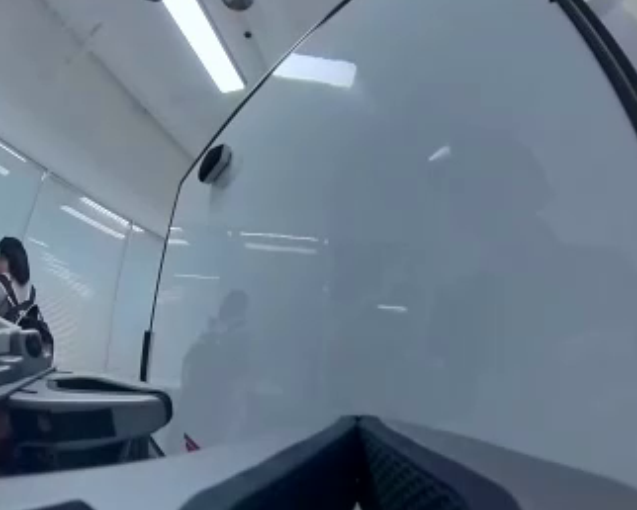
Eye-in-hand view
### What distance separates point (234, 285) from the camera?
about 0.488 m

### What distance separates point (149, 188) from the camera?
about 3.151 m

### What distance separates point (169, 269) from the camera?
about 0.904 m

### What distance separates point (420, 348) from the camera?
about 0.207 m

### What distance separates point (289, 135) from the camera?
about 0.475 m

### What distance separates point (351, 145) from the camera?
about 0.339 m

### What depth would a depth sensor at the camera report for point (264, 418)?
about 0.337 m

### Measure the straight-line distance from point (169, 269) to point (149, 188).
about 2.780 m

